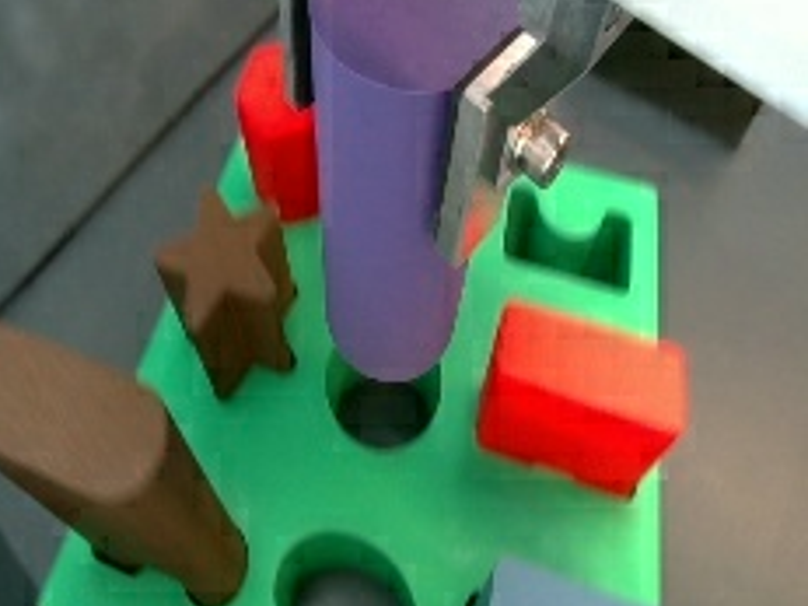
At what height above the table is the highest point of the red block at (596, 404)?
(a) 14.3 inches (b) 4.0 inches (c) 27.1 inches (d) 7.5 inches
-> b
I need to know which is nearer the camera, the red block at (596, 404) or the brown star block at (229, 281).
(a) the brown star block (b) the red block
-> b
